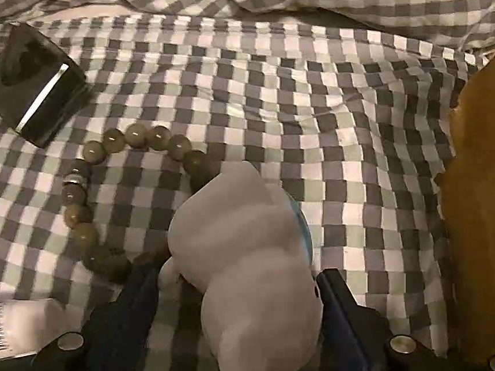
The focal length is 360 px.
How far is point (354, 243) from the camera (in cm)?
14.3
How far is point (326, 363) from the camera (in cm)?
11.6
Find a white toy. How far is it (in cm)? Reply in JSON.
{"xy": [235, 241], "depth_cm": 10.0}
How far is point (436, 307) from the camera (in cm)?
12.0
